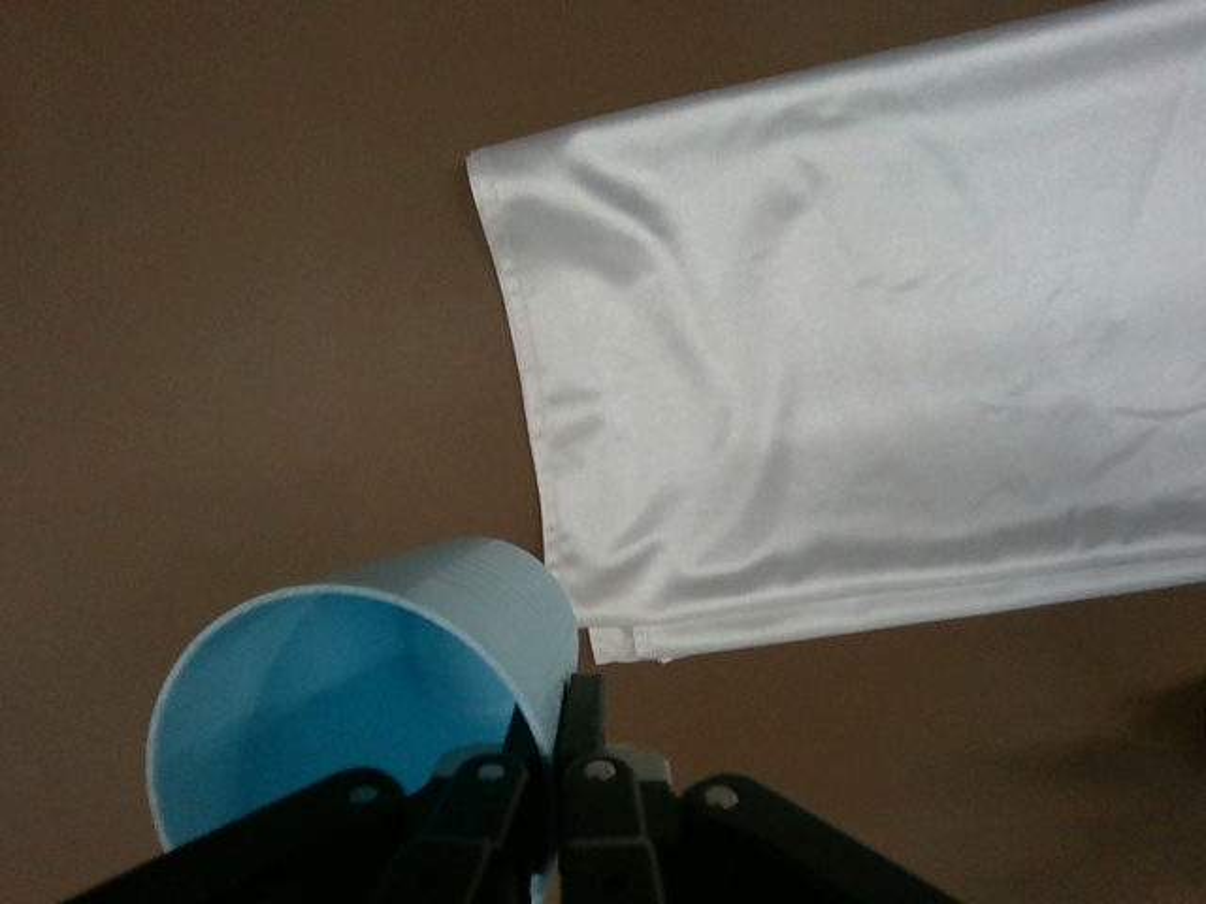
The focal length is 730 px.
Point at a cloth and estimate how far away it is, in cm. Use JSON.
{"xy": [860, 321], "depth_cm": 45.7}
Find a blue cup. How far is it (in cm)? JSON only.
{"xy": [400, 663], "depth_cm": 20.2}
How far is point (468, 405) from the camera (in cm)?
49.0
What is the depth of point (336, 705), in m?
0.178
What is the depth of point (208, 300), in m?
0.495
